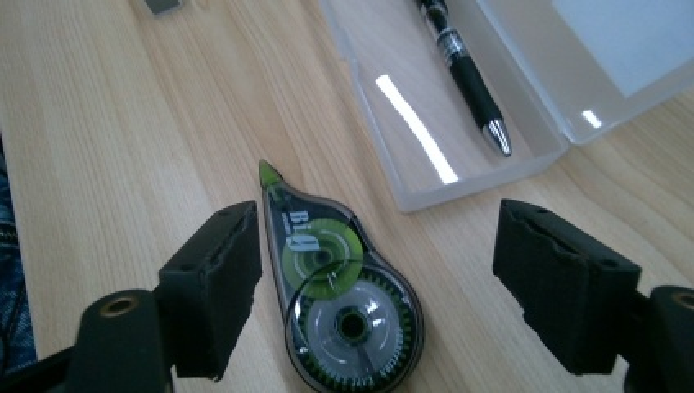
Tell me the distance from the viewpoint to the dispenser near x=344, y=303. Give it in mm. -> 131 millimetres
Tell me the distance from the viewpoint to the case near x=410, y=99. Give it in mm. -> 178 millimetres
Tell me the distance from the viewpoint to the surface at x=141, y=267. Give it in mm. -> 152 millimetres
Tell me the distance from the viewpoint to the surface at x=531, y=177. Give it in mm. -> 158 millimetres
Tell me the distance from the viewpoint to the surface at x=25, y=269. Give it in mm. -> 155 millimetres
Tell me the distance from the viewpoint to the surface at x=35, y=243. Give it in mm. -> 159 millimetres
